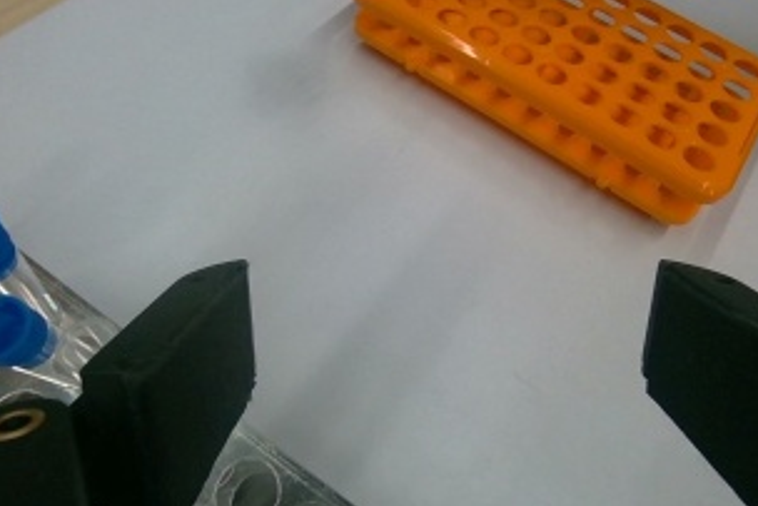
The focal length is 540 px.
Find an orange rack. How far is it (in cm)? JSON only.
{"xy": [627, 90], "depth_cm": 30.7}
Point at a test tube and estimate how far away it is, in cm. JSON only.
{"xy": [6, 337], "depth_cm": 12.8}
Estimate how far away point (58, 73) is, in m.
0.32
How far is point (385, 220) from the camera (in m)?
0.30
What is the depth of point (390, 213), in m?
0.30
